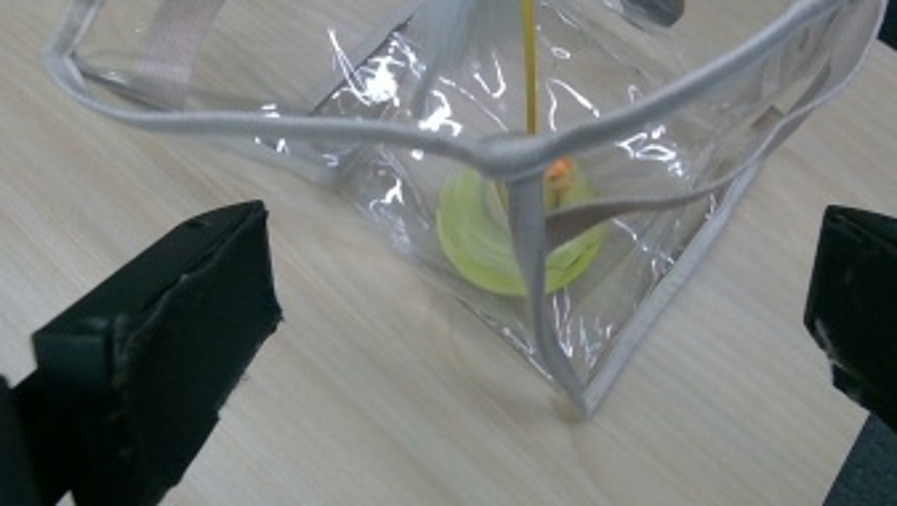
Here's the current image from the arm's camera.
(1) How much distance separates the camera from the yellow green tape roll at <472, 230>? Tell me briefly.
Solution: Around 33.1 cm.
